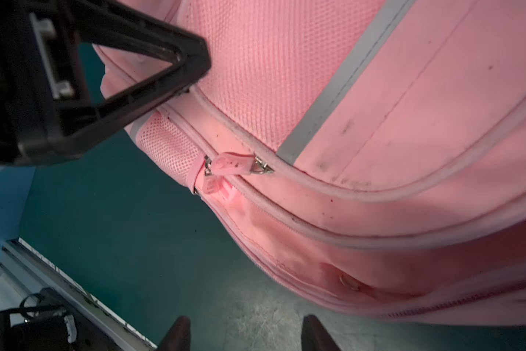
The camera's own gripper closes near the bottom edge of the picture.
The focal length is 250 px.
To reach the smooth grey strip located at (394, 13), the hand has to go right.
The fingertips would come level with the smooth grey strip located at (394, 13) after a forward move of 6.7 cm.
